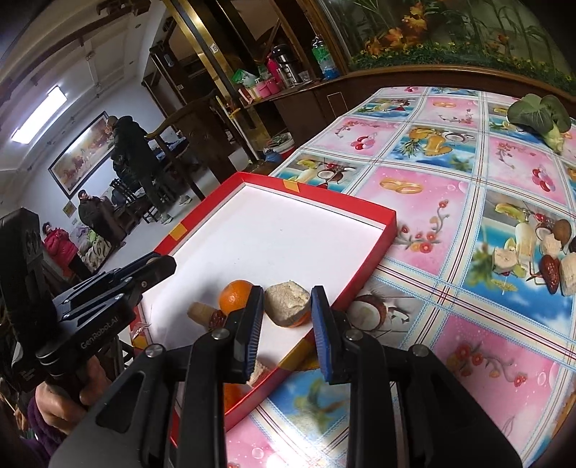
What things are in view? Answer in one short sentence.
There is a red and white box with orange and brown items in it, a table with a fruit-patterned cover, a green leafy item, some brown and pale pieces, bottles, and a black gripper.
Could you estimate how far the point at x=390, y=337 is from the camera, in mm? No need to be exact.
127 millimeters.
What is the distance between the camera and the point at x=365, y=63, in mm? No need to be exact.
943 millimeters.
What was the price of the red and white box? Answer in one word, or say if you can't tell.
Unknown
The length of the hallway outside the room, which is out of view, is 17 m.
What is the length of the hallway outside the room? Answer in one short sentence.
The hallway outside the room is 17 m long.
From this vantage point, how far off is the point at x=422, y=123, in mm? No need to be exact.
289 millimeters.
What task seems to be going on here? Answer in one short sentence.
The gripper seems to be moving a round, pale brown object into or out of a red and white box.
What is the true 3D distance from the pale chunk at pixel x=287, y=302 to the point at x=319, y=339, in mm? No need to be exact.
31 millimeters.
